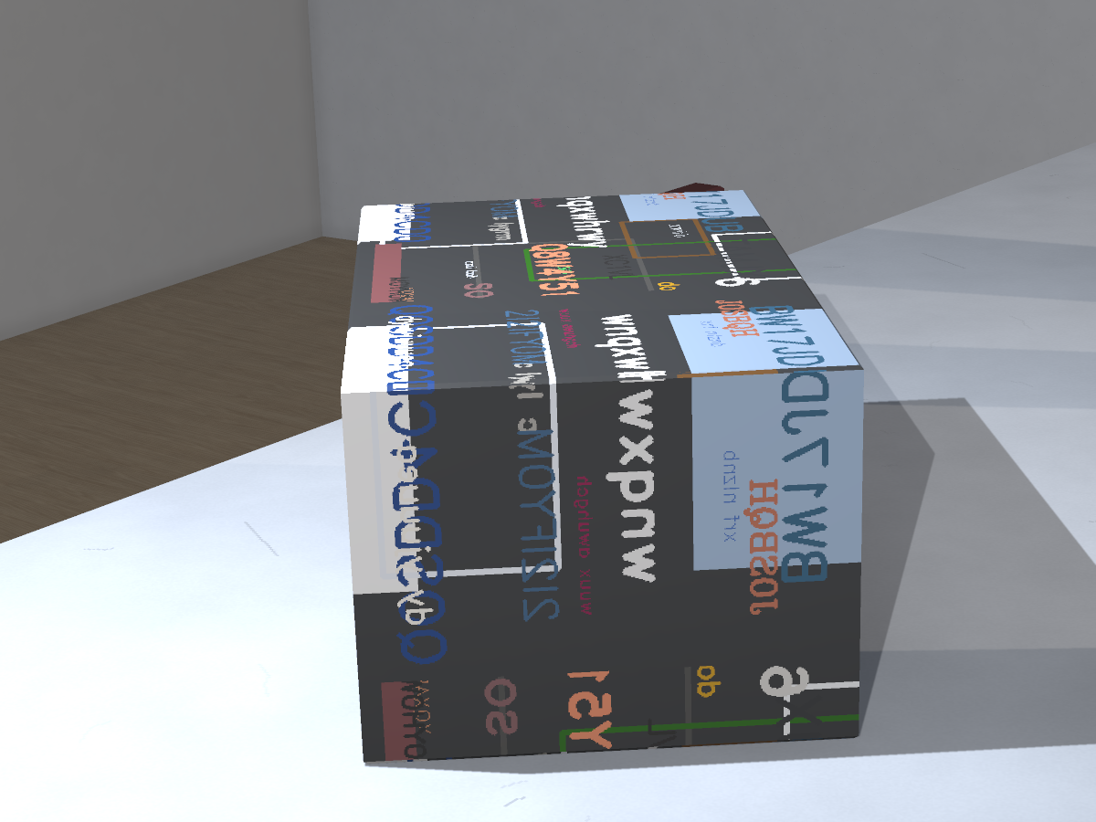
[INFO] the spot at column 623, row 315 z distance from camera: 43.2 cm
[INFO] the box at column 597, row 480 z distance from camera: 39.9 cm
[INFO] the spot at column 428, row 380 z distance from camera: 39.5 cm
